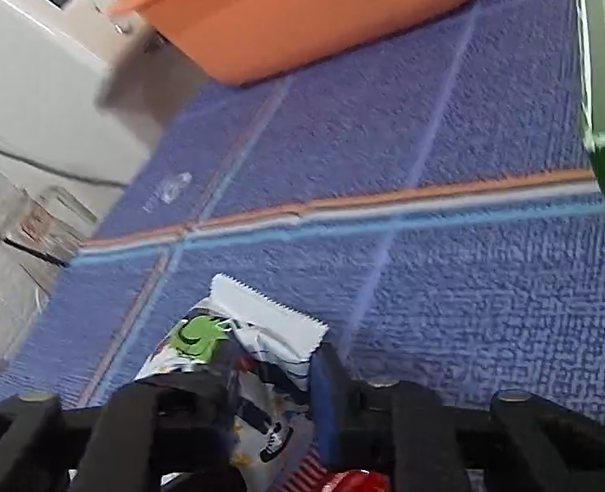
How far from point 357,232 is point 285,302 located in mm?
44

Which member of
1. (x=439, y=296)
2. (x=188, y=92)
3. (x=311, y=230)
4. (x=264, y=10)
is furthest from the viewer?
(x=188, y=92)

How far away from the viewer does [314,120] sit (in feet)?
1.20

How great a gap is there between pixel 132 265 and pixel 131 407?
0.31 meters

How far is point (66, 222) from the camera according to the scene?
689mm

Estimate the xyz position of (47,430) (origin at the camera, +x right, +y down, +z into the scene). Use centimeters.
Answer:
(-3.7, 2.8, 8.1)

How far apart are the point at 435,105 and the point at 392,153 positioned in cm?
3.4

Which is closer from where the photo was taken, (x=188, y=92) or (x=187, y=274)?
(x=187, y=274)

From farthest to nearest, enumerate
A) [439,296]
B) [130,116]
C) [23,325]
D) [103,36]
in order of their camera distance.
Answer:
[23,325], [130,116], [103,36], [439,296]

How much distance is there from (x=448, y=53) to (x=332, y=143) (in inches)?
3.28

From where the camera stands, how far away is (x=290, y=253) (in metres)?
0.29

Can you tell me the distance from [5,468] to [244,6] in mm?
364

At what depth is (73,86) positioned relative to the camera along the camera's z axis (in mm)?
589

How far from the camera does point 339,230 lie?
27.7 cm

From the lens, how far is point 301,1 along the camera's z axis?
14.17 inches

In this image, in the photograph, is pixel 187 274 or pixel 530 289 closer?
pixel 530 289

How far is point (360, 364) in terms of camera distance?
0.22 m

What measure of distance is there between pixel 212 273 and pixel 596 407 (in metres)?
0.21

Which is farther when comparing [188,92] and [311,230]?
[188,92]

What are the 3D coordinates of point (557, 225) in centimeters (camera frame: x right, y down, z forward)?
(8.9, -0.6, 19.9)

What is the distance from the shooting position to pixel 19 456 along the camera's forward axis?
6.9 cm

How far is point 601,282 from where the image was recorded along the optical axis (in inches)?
6.83

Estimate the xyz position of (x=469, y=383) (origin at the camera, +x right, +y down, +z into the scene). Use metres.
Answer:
(0.053, 0.044, 0.183)
